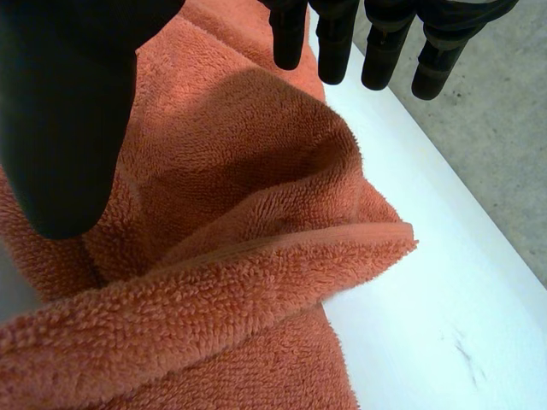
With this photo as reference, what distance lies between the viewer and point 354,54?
0.582 m

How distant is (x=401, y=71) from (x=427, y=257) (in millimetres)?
407

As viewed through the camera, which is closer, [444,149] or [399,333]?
[399,333]

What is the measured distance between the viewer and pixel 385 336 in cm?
21.9

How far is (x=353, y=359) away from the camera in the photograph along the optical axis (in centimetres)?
19.2

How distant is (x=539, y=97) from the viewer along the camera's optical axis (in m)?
0.499

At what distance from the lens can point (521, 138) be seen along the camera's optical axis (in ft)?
1.718

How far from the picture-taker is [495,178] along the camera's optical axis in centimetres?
55.8

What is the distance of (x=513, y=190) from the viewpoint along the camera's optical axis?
54.7 cm

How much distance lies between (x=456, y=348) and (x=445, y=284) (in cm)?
6.6

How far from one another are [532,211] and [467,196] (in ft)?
0.340

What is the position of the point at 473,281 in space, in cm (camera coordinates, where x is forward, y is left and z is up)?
(36.1, -22.0, -8.6)

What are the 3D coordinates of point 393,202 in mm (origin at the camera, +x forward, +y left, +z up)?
(337, -123, -1)

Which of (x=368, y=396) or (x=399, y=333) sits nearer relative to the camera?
(x=368, y=396)

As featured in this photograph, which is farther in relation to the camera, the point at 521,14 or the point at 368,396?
the point at 521,14

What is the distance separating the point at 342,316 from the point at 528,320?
34.7cm

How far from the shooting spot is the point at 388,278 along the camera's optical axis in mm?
258

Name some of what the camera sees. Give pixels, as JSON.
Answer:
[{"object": "towel", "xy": [256, 283]}]
